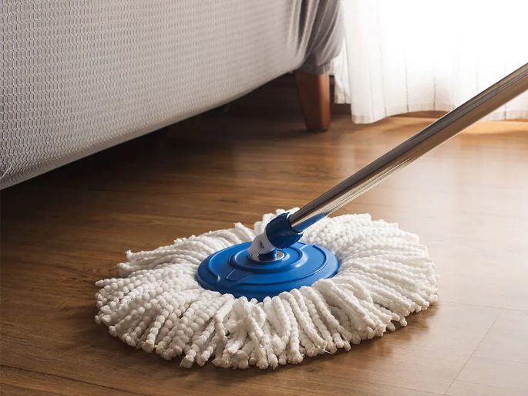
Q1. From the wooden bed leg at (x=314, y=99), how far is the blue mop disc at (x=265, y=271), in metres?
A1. 0.939 metres.

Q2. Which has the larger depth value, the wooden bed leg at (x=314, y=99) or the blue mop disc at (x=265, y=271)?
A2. The wooden bed leg.

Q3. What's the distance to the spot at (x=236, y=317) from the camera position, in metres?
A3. 1.482 metres.

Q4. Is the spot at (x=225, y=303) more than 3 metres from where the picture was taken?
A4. No.

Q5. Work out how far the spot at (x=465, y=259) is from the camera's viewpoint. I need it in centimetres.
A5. 171.3 centimetres.

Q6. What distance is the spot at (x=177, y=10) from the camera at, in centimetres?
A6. 194.1 centimetres.

